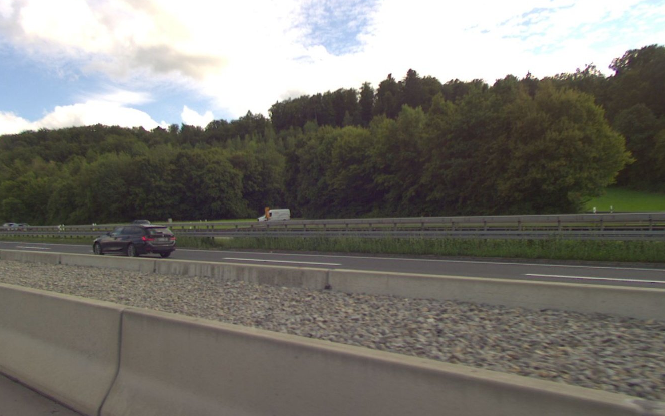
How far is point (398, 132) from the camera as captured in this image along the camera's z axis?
53.0 meters

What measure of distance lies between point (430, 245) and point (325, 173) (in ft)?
139

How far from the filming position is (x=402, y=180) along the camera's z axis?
53.4 meters

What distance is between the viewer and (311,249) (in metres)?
24.2

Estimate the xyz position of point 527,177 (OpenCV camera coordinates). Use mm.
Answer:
(14347, -2150, 38207)

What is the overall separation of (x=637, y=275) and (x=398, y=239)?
10.0 metres

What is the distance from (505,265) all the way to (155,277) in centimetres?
1230

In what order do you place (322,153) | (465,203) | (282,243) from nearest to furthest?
1. (282,243)
2. (465,203)
3. (322,153)

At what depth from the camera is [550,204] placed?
40.4 meters

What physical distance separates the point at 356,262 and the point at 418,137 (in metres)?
32.6

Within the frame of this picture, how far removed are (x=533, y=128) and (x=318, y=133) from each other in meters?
34.3

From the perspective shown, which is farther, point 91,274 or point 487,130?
point 487,130

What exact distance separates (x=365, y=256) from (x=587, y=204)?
25.7 m

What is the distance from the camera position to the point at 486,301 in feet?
15.1

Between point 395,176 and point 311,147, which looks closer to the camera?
point 395,176

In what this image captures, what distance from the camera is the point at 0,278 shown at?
8.07 m

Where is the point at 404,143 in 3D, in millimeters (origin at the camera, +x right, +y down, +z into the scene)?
(7349, -6467, 52289)

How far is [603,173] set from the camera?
38912 millimetres

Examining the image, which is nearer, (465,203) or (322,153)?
(465,203)

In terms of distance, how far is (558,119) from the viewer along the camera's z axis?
40.2 m

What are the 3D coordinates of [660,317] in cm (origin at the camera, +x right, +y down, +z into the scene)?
(240, 78, 385)

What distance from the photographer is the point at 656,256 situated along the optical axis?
631 inches

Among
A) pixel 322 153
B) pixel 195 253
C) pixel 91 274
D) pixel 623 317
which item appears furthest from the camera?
pixel 322 153
